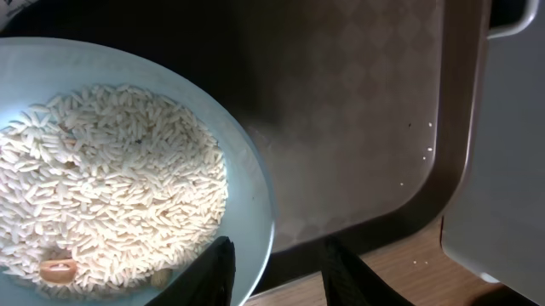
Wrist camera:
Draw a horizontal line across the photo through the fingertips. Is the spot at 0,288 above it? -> No.
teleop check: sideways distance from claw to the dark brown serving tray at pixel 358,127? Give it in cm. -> Right: 4.7 cm.
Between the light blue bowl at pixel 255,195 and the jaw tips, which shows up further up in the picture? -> The light blue bowl at pixel 255,195.
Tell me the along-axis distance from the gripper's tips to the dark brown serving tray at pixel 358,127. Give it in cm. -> 7.4 cm.
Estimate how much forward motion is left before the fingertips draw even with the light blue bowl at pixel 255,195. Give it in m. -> 0.026 m.
